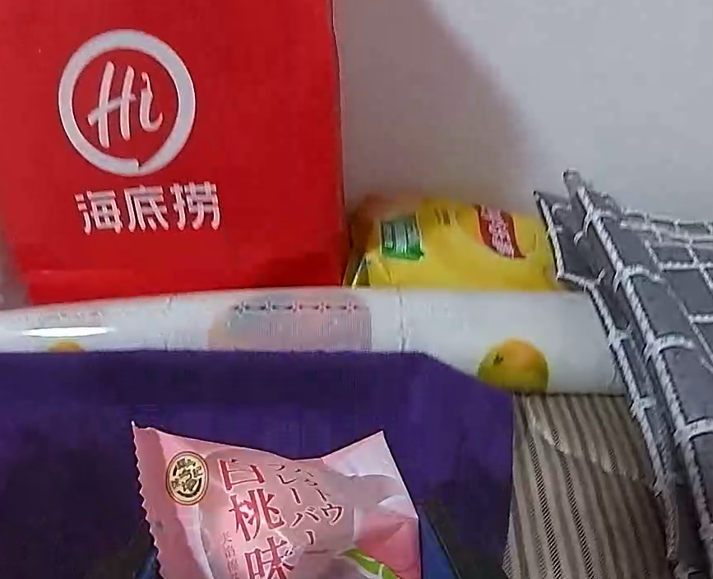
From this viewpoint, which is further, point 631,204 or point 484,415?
point 631,204

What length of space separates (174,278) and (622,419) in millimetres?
277

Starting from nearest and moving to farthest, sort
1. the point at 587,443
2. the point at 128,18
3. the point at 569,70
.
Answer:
the point at 128,18
the point at 587,443
the point at 569,70

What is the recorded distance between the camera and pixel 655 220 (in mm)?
316

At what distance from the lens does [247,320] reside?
252mm

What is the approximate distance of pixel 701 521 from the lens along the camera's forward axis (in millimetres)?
151

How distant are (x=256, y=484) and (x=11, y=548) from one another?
0.169m

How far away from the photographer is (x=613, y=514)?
0.203 m

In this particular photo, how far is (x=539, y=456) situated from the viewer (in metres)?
0.235

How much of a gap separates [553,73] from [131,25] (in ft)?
0.914

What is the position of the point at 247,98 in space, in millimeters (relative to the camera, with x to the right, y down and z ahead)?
(-51, -97, 237)

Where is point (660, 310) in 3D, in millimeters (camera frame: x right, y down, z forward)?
(145, 3, 211)

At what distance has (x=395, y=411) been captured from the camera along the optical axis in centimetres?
23.2

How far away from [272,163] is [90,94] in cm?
10.9

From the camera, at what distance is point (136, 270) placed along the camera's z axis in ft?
0.960

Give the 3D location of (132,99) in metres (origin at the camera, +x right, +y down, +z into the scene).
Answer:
(-0.113, -0.106, 0.236)

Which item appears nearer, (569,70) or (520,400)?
(520,400)

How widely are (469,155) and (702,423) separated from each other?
0.838 feet

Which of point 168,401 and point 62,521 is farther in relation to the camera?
point 168,401

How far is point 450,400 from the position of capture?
0.732ft

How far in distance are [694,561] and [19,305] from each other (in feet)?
1.485

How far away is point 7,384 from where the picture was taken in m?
0.240

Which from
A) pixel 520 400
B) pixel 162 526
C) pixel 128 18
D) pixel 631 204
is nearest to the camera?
pixel 162 526
